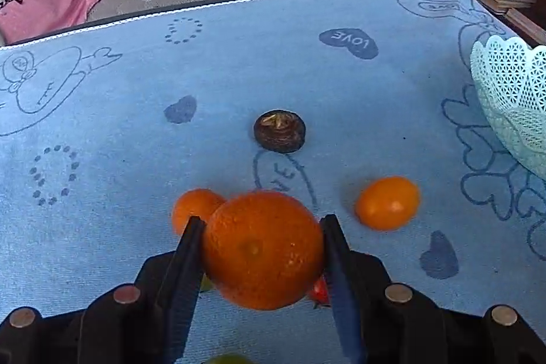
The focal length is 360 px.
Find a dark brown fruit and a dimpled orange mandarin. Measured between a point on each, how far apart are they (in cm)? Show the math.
Dark brown fruit: pixel (277, 131), depth ≈ 28.4 cm
Dimpled orange mandarin: pixel (264, 249), depth ≈ 9.6 cm
Gap across the image ≈ 3.6 cm
Depth gap = 28.4 − 9.6 = 18.8 cm
Distance = √(gap across the image² + depth gap²) = √(3.6² + 18.8²) = 19.1 cm
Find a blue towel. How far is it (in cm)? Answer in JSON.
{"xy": [59, 160], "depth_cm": 28.3}
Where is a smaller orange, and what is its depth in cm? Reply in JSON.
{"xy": [388, 202], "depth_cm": 22.4}
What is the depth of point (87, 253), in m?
0.222
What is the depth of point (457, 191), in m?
0.257
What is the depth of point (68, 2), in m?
1.299
